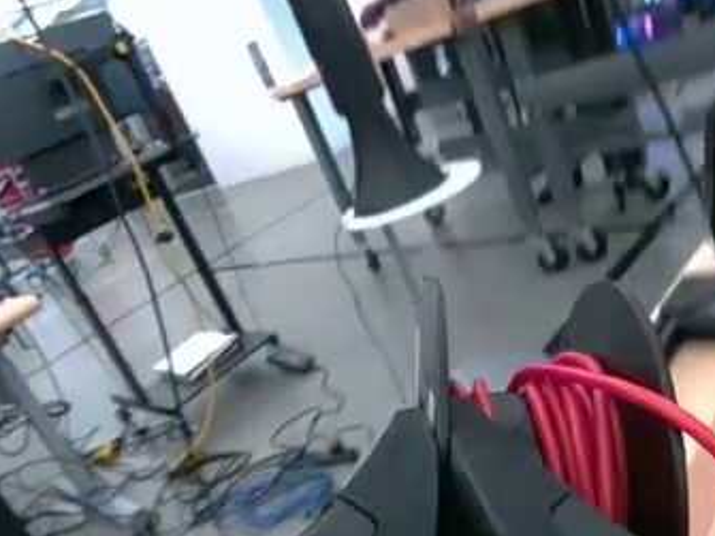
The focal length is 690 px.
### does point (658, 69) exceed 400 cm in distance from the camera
nope

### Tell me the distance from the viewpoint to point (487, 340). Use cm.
232.6 cm

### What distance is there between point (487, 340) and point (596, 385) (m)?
2.254 m

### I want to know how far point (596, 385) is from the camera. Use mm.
120 mm

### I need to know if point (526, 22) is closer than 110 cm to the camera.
nope

